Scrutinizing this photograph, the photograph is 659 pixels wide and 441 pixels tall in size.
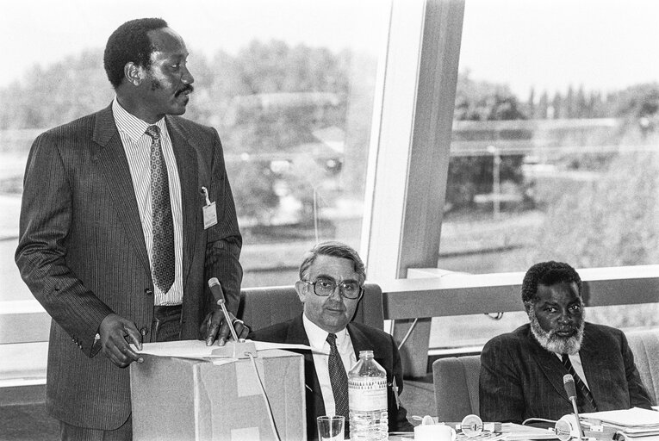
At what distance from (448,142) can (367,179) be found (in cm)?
72

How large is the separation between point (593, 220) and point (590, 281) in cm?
217

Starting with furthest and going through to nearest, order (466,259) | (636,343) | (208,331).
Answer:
(466,259), (636,343), (208,331)

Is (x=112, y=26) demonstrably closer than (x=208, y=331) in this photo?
No

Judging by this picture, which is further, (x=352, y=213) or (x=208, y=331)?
(x=352, y=213)

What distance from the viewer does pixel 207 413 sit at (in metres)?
3.74

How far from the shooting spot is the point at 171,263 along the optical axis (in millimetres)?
4949

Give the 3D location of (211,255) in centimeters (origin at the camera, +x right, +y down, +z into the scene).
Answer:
(-32, 9, 530)

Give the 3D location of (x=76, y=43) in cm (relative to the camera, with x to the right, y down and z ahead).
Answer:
(-133, -93, 1034)

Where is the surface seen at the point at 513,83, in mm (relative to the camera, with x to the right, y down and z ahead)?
(1170, -872, 12453)

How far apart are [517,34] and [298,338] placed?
6073 millimetres

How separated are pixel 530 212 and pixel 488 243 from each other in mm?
435

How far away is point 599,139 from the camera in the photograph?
13.3 m

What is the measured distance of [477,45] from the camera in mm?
11937

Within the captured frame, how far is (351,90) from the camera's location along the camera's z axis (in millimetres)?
11594

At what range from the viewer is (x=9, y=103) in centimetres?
1035

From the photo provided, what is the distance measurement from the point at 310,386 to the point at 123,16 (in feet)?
15.4

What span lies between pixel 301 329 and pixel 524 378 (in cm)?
82

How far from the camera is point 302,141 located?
11664 millimetres

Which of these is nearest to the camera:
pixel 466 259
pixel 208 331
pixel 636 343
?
pixel 208 331

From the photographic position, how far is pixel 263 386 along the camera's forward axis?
12.7ft

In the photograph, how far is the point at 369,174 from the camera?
38.7ft

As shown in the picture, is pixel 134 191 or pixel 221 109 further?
pixel 221 109
